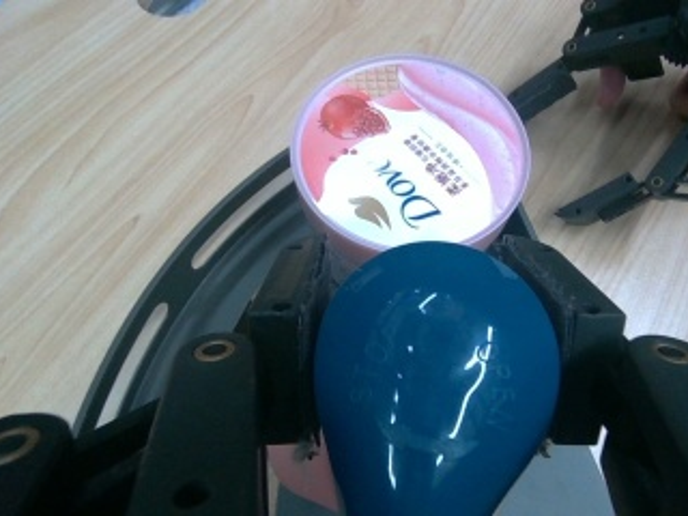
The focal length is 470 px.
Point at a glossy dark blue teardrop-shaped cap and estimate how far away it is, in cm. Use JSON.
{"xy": [437, 353], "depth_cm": 7.2}
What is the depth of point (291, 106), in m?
0.284
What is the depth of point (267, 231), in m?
0.247
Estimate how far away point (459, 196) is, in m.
0.179
